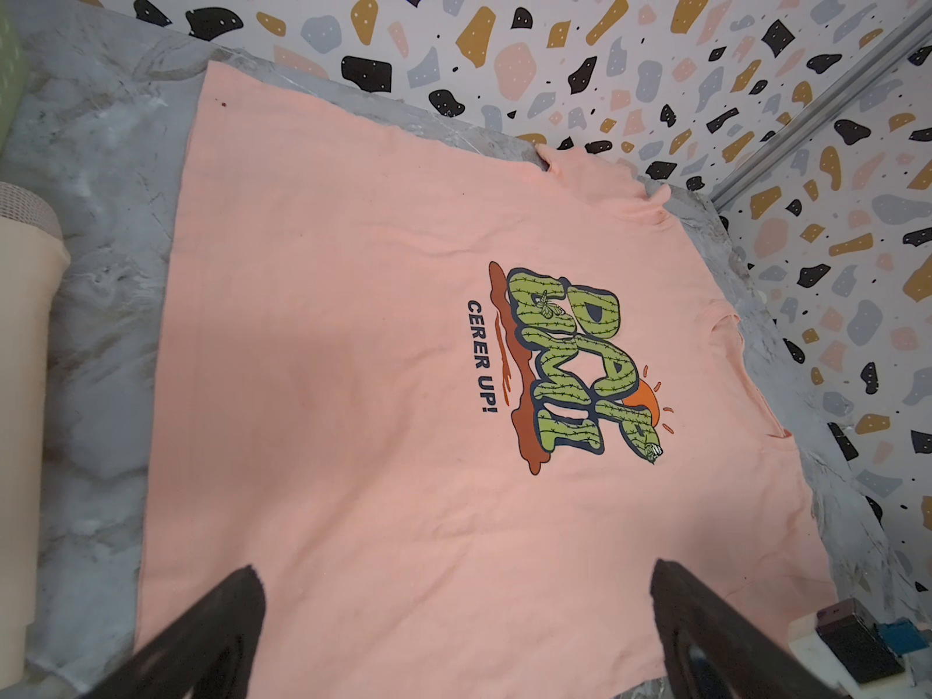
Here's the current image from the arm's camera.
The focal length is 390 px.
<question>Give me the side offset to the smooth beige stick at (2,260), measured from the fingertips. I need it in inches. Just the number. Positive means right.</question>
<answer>-8.9</answer>
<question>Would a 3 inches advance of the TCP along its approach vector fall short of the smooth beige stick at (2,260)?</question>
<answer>yep</answer>
